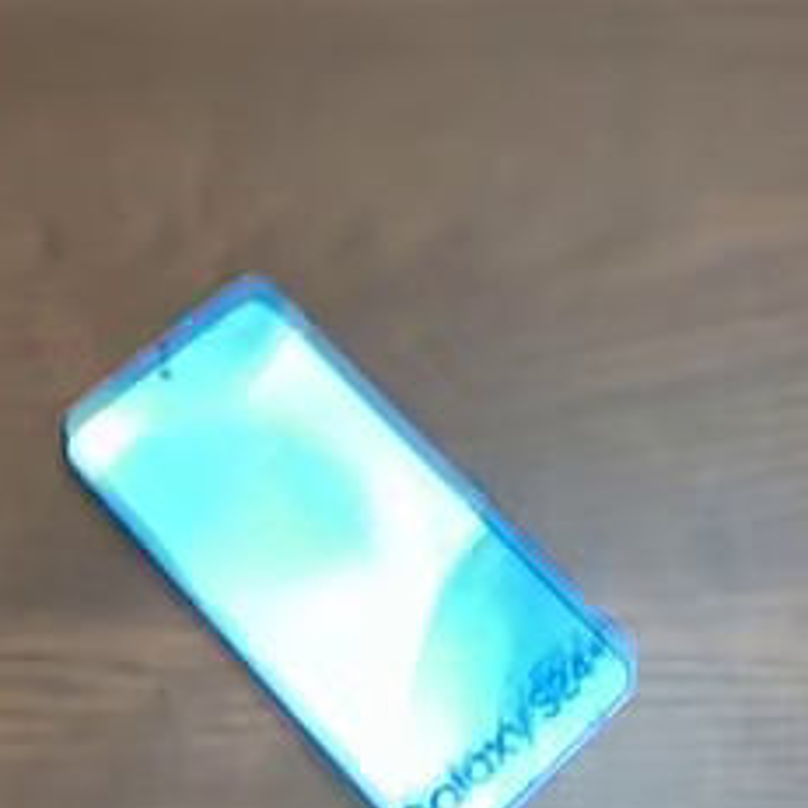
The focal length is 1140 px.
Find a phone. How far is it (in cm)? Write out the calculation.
Location: (421, 641)
Endpoints: (135, 362), (548, 775)
Apparent size = √((548 − 135)² + (775 − 362)²) = 584 px
True size ≈ 16.0 cm
Depth = focal length × true size / apparent size = 1140 × 16.0 / 584 = 31.2 cm
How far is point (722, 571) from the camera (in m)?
0.314
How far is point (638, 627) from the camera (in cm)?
30.7
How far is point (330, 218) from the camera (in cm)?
34.8
